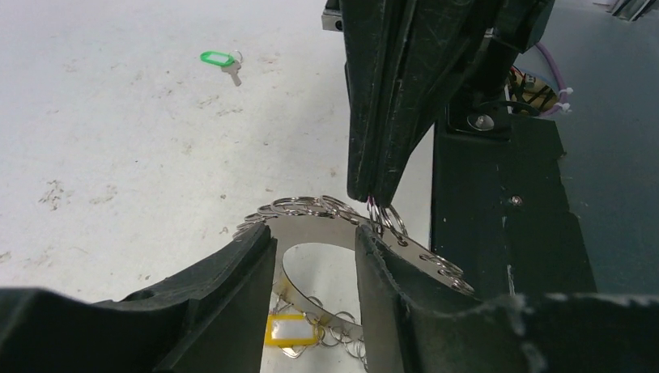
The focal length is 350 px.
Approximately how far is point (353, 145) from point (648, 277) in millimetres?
321

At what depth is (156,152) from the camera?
36.0 cm

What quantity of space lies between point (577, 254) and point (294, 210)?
0.912 feet

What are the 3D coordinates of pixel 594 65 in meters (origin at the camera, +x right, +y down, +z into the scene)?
(0.370, -0.169, 0.490)

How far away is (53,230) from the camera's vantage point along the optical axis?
30.0 centimetres

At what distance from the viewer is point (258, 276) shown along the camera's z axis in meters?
0.117

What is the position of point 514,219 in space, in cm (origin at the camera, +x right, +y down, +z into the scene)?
(17.1, 3.1, 32.5)

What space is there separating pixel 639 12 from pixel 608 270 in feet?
1.710

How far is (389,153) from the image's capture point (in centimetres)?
12.9

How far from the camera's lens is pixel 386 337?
0.072 metres

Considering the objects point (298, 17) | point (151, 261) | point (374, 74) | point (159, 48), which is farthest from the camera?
point (298, 17)

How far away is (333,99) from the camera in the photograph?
423 mm

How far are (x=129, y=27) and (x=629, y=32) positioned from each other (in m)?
0.759

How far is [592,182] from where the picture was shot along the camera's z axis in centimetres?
35.8

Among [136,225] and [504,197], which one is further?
[504,197]

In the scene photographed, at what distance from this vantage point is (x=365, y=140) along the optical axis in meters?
0.130

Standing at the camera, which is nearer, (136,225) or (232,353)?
(232,353)

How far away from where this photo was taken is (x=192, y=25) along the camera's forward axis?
51.4 centimetres

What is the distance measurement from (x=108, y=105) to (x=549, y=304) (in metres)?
0.473

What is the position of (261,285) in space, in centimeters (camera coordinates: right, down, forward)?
(-2.4, 3.4, 12.1)

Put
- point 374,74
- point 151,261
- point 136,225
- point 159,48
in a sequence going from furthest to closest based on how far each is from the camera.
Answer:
point 159,48, point 136,225, point 151,261, point 374,74

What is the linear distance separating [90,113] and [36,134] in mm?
56

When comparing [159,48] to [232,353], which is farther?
[159,48]
